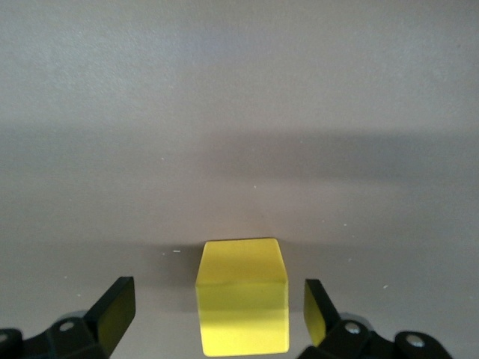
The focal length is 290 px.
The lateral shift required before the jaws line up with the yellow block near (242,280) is 0.01 metres to the right.
